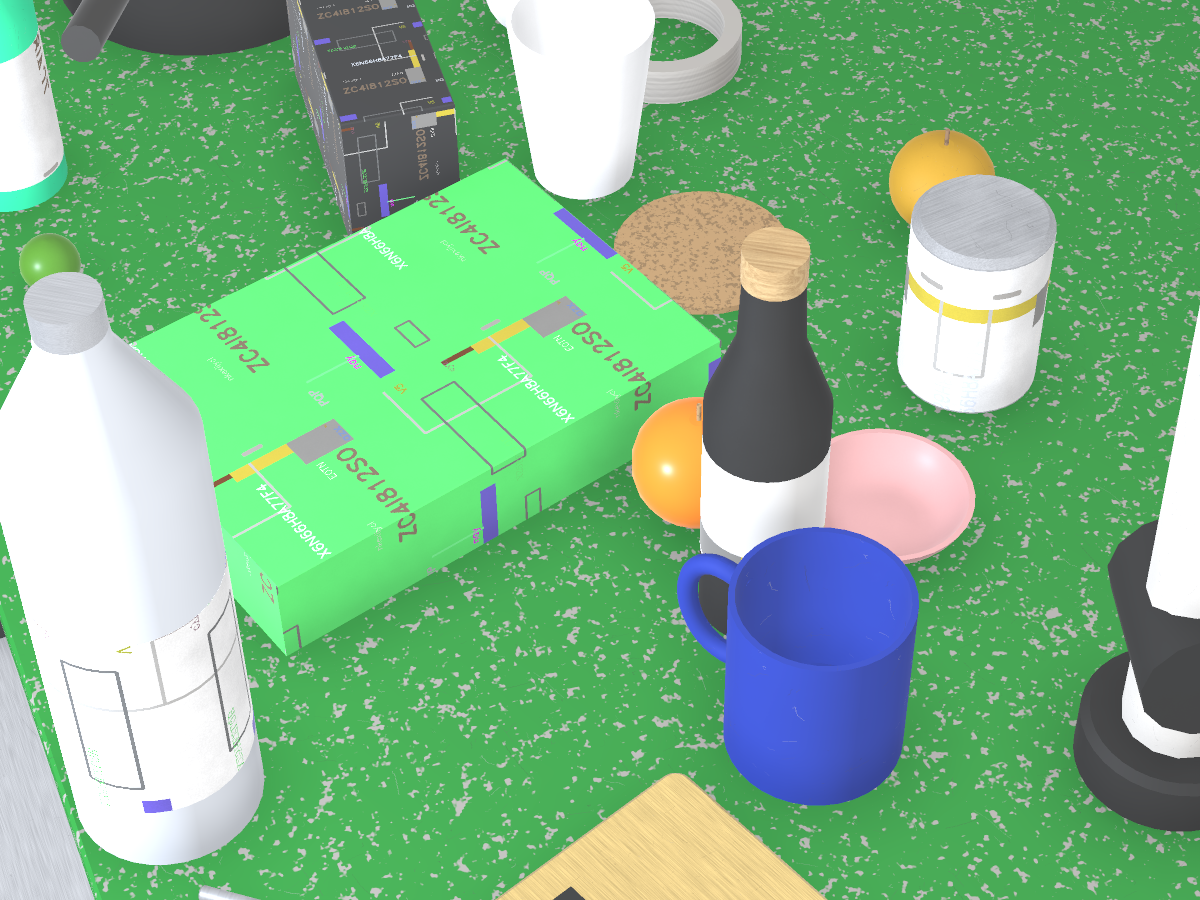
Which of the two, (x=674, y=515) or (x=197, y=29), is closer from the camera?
(x=674, y=515)

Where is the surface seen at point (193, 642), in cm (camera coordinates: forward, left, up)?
(108.7, 17.1, -8.1)

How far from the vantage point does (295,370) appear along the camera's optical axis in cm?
132.9

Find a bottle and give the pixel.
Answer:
(126, 586)

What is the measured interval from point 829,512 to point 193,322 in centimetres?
34.7

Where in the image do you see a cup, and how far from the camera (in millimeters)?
(581, 97), 1435 millimeters

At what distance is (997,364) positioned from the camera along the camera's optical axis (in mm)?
1345

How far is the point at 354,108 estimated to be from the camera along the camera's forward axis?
1409 mm

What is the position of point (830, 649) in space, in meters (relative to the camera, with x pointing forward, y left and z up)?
(1.243, -0.111, -0.096)

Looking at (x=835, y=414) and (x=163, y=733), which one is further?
(x=835, y=414)

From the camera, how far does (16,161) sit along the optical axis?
4.842ft

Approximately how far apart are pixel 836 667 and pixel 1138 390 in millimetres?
342

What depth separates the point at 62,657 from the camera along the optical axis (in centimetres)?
108.2

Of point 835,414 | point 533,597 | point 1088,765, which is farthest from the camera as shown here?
point 835,414

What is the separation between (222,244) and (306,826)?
415 mm

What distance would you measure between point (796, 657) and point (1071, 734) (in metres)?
0.136

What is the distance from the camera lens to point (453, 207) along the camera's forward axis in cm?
141.7

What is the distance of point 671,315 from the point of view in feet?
4.444

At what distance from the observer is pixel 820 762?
1174 mm
